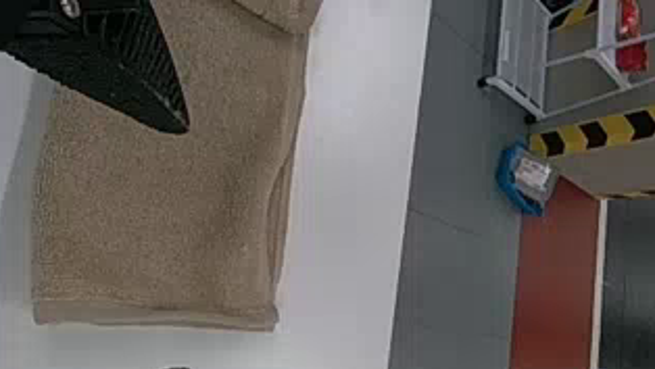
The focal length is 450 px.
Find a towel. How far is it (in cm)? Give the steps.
Location: (161, 207)
Opposite edges: (45, 143), (291, 176)
Apparent size = √((291 − 45)² + (176 − 143)²) = 248 px
Physical size ≈ 16.6 cm
Depth = focal length × physical size / apparent size = 450 × 16.6 / 248 = 30.1 cm
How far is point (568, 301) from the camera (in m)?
2.390
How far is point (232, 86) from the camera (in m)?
0.338
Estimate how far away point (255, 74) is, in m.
0.351
